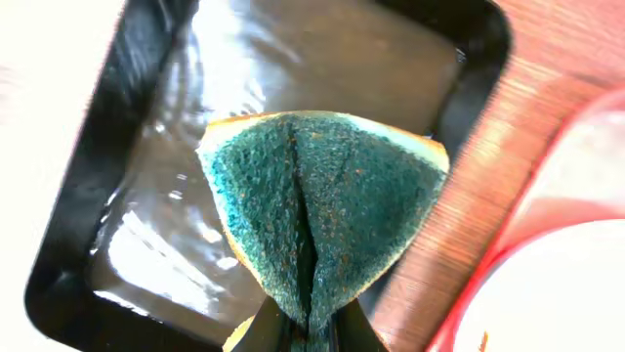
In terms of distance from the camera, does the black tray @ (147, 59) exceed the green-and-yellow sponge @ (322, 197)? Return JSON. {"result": true}
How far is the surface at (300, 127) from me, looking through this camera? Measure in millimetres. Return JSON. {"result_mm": 76}
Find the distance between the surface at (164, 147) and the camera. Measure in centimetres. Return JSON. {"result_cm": 20.6}
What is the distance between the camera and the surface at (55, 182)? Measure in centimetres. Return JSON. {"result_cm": 21.3}
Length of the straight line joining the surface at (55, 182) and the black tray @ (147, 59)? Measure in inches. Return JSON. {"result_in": 4.3}
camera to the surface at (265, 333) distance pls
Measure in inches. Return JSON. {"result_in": 2.5}
